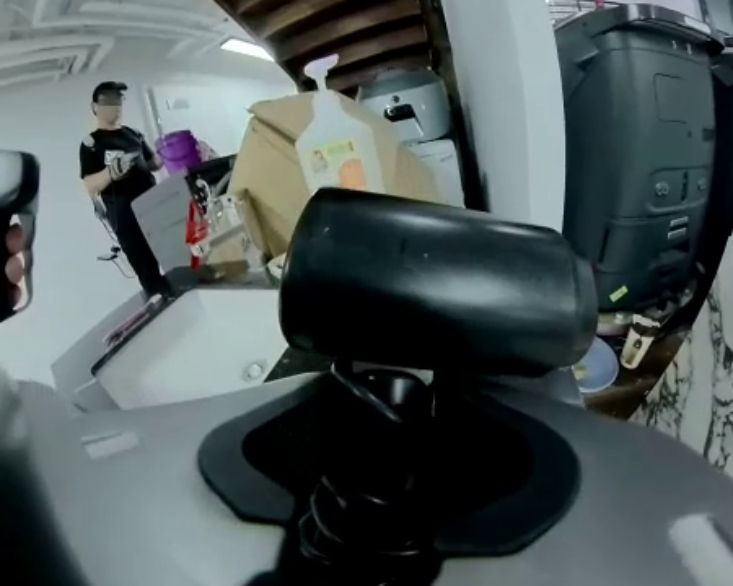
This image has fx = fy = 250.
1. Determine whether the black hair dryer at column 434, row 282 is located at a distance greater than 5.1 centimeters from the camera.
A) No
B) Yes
B)
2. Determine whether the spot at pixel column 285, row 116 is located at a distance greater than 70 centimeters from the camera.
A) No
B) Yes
A)
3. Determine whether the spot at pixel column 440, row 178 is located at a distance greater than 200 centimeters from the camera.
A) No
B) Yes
A)
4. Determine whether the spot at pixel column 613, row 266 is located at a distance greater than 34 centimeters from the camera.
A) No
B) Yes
B)
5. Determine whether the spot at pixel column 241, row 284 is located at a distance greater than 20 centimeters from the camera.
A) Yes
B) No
A)
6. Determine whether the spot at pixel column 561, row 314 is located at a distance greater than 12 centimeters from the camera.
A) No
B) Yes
A)
